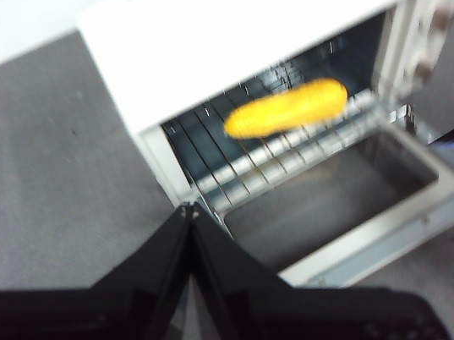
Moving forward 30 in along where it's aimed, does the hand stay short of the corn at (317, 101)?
nope
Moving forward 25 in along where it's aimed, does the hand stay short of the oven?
nope
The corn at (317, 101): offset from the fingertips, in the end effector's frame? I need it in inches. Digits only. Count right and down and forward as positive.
(+5.5, +1.5, +12.0)
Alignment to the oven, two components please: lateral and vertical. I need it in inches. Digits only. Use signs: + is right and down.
(+2.7, -2.0)
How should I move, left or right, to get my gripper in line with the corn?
right
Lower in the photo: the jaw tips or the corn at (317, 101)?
the jaw tips
